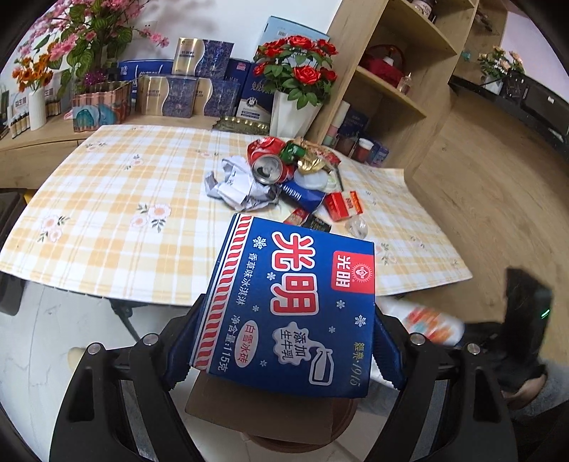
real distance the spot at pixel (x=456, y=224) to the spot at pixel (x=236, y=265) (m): 0.927
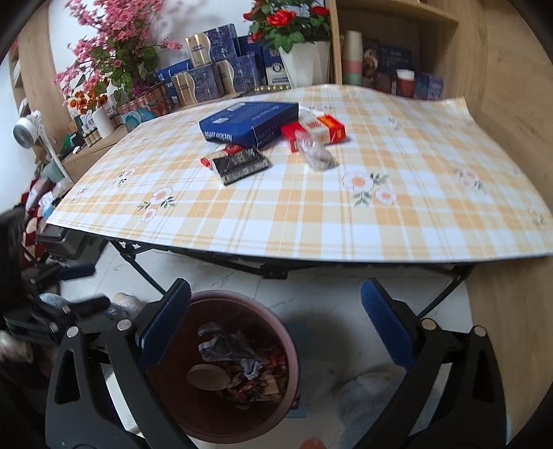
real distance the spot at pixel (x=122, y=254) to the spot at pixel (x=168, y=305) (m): 0.509
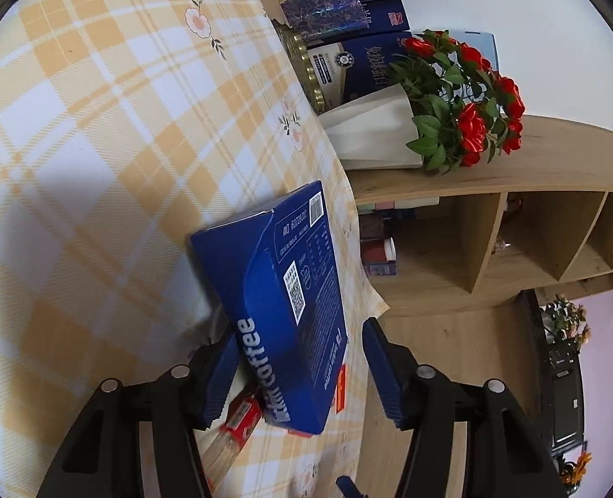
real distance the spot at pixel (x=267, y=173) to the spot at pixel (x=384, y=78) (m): 0.515
